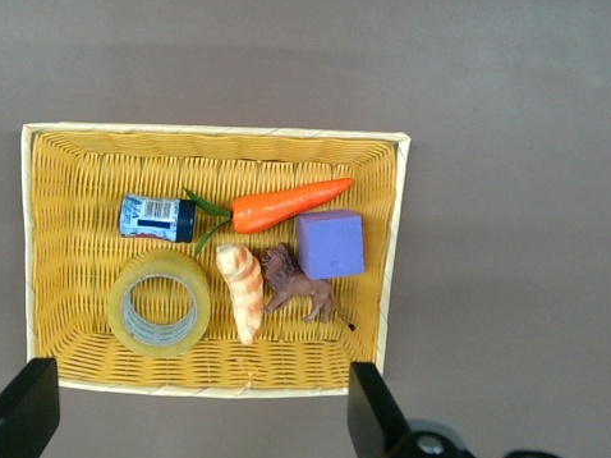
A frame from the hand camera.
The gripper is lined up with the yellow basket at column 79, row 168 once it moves 0.16 metres left and 0.04 metres up.
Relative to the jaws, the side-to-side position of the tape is 0.09 metres left.
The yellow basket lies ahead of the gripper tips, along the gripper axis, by 0.39 metres.
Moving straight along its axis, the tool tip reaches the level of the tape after 0.36 metres.
